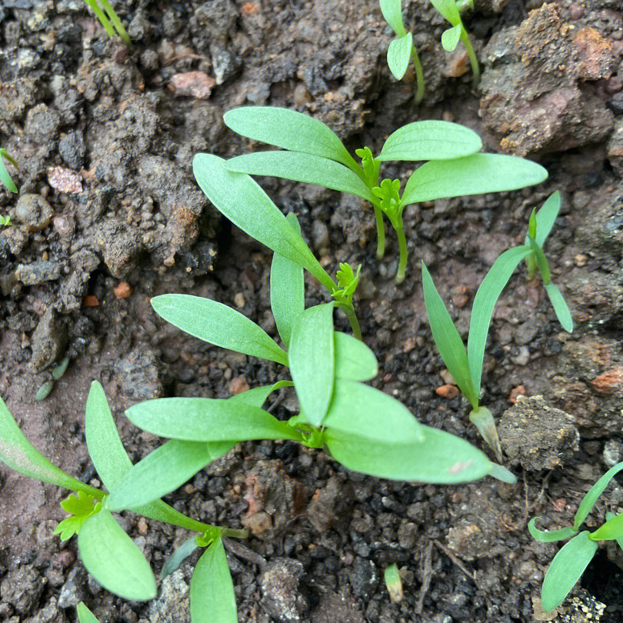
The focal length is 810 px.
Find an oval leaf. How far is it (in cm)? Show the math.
Pixel: (217, 325)
Opposite edges: (151, 299), (285, 354)
Apparent size = √((285 − 151)² + (354 − 299)²) = 145 px
Physical size ≈ 1.7 cm
Depth = focal length × physical size / apparent size = 810 × 1.7 / 145 = 9.5 cm
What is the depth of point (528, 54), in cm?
10.9
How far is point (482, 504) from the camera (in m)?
0.104
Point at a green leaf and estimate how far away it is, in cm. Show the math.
Pixel: (208, 419)
Opposite edges: (124, 413), (299, 436)
Apparent size = √((299 − 124)² + (436 − 413)²) = 177 px
Physical size ≈ 1.9 cm
Depth = focal length × physical size / apparent size = 810 × 1.9 / 177 = 8.7 cm
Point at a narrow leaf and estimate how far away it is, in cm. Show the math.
Pixel: (411, 458)
Opposite edges: (328, 448), (490, 464)
Apparent size = √((490 − 328)² + (464 − 448)²) = 163 px
Physical size ≈ 1.6 cm
Depth = focal length × physical size / apparent size = 810 × 1.6 / 163 = 8.0 cm
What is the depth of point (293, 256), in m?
0.100
